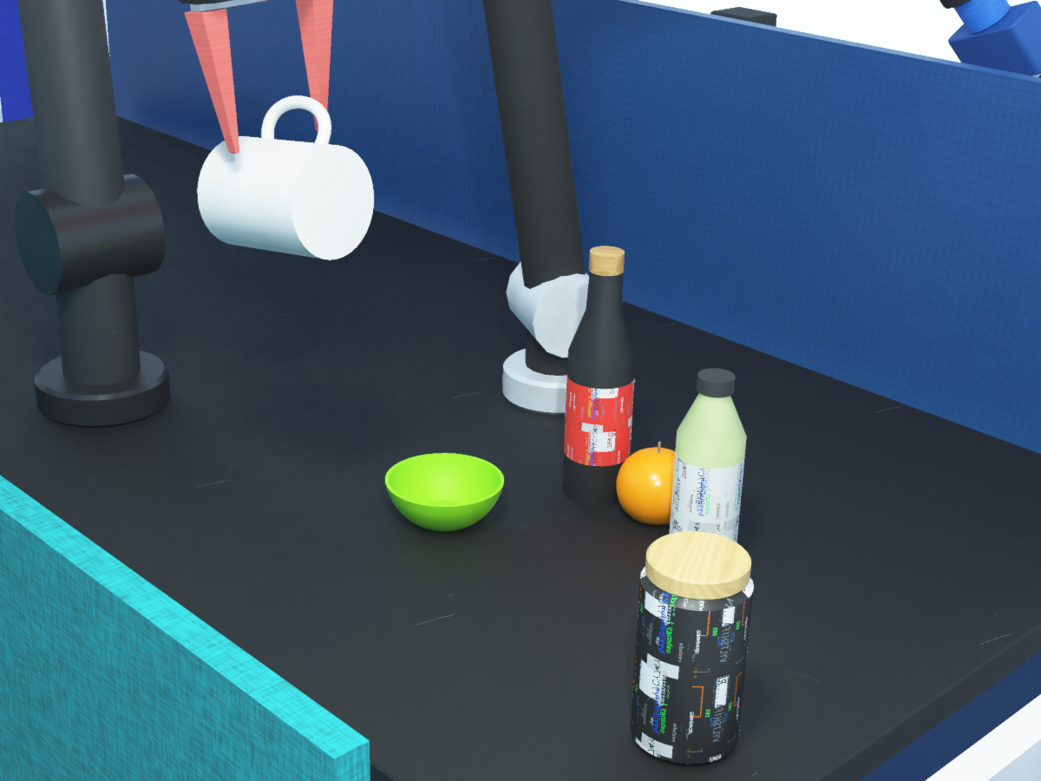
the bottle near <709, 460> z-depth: 4.1 ft.
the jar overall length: 0.5 ft.
